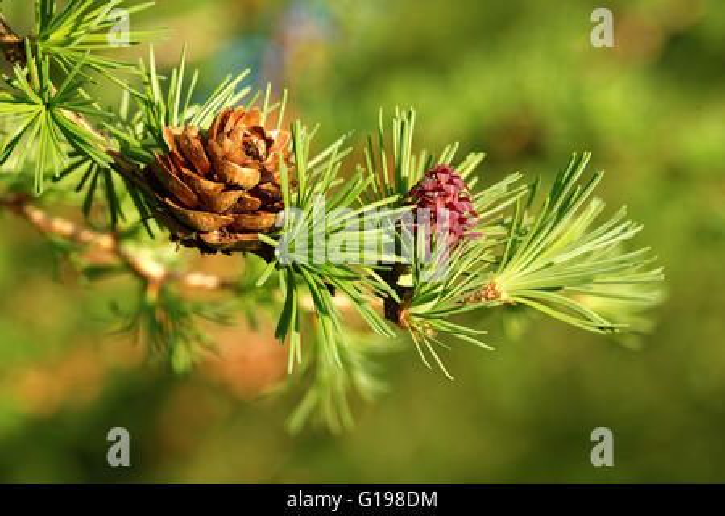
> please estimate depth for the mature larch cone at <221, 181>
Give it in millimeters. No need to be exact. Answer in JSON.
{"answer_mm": 205}
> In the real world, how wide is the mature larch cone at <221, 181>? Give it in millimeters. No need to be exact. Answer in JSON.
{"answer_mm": 27}
